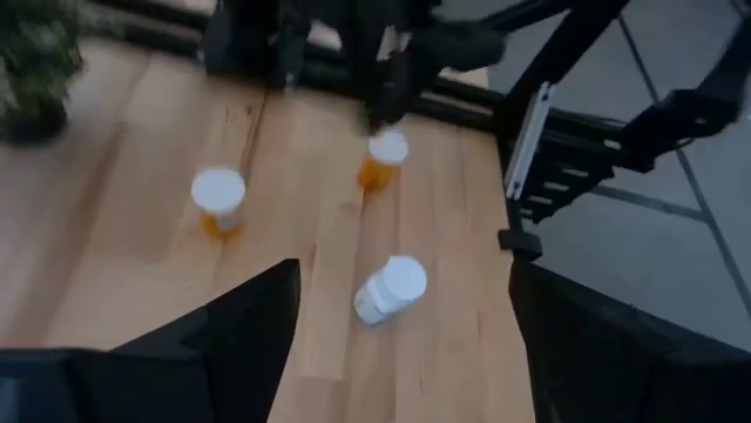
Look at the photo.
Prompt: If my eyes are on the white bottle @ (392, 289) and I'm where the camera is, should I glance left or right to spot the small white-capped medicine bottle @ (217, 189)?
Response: left

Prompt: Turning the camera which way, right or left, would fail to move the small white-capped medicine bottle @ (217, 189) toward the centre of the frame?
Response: right

